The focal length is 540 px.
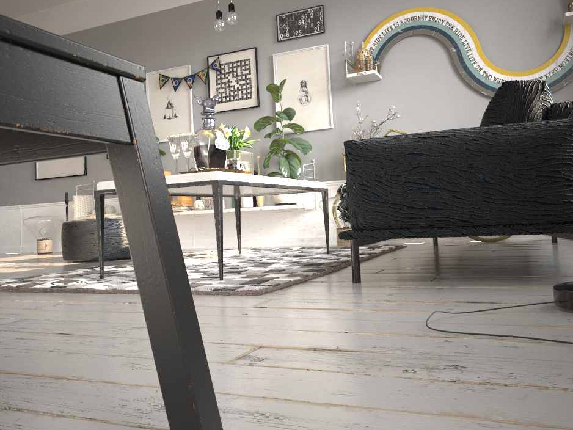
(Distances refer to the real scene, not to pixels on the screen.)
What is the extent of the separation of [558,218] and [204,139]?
1540 mm

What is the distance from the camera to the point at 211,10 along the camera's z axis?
18.3 ft

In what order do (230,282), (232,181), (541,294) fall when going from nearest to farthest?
(541,294), (230,282), (232,181)

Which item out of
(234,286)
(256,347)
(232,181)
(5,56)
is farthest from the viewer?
(232,181)

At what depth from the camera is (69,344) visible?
1.34 metres

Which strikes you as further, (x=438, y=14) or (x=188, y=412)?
(x=438, y=14)

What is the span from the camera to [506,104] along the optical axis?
2195 millimetres

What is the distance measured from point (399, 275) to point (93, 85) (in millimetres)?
2085

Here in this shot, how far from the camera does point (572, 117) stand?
6.81 feet

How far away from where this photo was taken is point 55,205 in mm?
6490

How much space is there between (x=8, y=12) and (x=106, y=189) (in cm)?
523

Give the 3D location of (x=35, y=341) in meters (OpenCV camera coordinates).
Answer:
(-0.64, 0.32, 1.40)

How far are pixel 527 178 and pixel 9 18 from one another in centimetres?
181

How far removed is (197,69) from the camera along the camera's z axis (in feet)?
18.6

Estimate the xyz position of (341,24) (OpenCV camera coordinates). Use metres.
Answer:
(0.51, -1.79, 5.00)

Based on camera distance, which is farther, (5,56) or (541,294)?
(541,294)

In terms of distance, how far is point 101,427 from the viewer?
0.78 m

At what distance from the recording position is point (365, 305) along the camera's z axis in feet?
5.52

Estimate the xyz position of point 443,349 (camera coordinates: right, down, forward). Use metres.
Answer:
(0.32, 0.27, 1.12)

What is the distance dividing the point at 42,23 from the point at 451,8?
492cm

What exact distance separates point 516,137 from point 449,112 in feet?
9.29

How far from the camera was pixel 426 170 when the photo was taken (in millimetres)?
2016

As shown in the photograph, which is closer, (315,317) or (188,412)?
(188,412)
